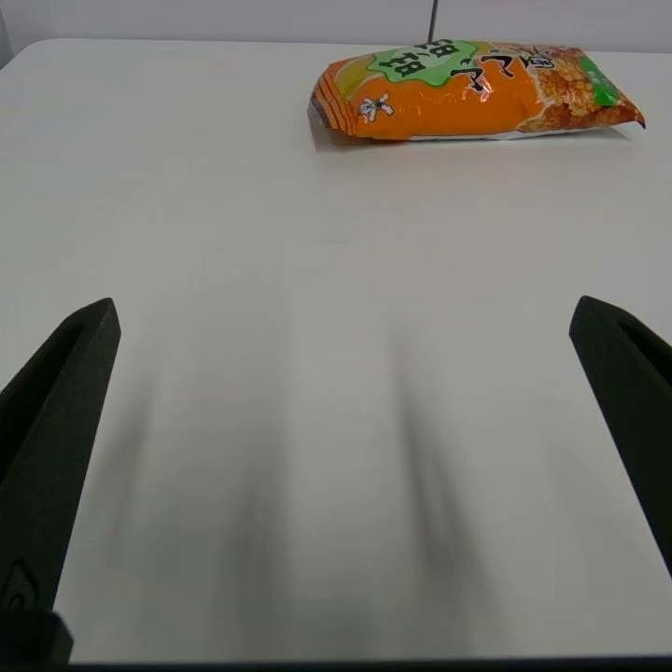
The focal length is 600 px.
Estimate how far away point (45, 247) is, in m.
0.32
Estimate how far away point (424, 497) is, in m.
0.21
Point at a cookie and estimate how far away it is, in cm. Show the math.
Location: (471, 89)
Edge pixels: (311, 97), (610, 79)
Apparent size = √((610 − 311)² + (97 − 79)²) = 300 px
True size ≈ 20.7 cm
Depth = focal length × true size / apparent size = 600 × 20.7 / 300 = 41.4 cm
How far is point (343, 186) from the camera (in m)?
0.37
